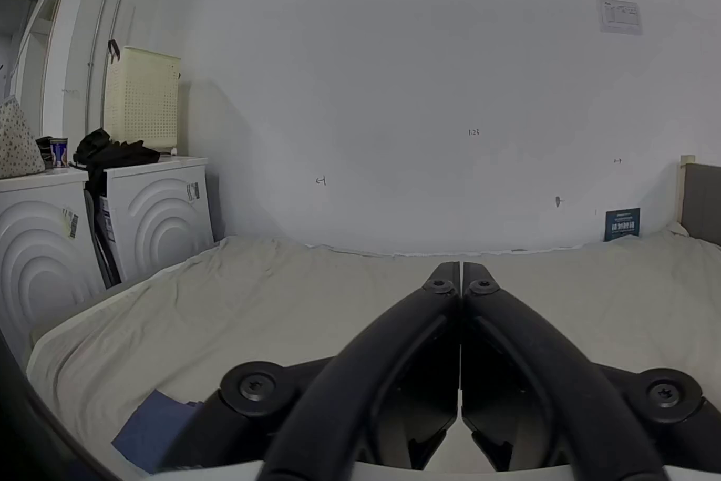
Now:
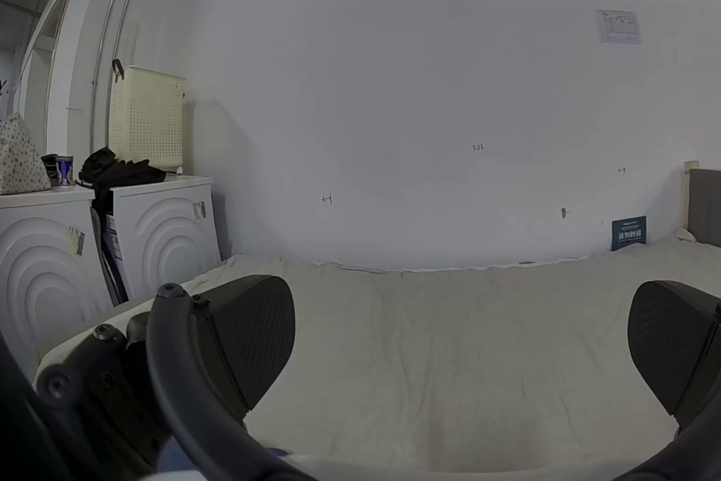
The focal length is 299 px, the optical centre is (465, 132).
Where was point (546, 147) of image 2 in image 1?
[542, 135]
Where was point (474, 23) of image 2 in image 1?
[474, 8]
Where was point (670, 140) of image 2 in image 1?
[667, 134]
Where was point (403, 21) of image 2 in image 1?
[402, 3]
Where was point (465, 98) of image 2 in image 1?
[462, 82]
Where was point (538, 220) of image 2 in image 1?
[532, 208]
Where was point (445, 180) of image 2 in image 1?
[440, 165]
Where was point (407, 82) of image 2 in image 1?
[404, 65]
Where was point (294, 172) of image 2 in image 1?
[289, 153]
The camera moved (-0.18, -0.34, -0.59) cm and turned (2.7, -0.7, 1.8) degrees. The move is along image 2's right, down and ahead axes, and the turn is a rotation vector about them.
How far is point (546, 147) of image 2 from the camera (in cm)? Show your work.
Same point in image 1: (542, 135)
Lens distortion: small
With the camera's turn undone = (542, 135) rotated by (-2.7, 0.7, -1.8) degrees = (546, 147)
Shift in x = 546 - 546 = 0 px, too small to triangulate
Depth by eye ~ 98.4 cm
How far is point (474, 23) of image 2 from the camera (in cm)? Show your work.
Same point in image 1: (474, 8)
Lens distortion: too large to triangulate
Depth by eye ~ 99.2 cm
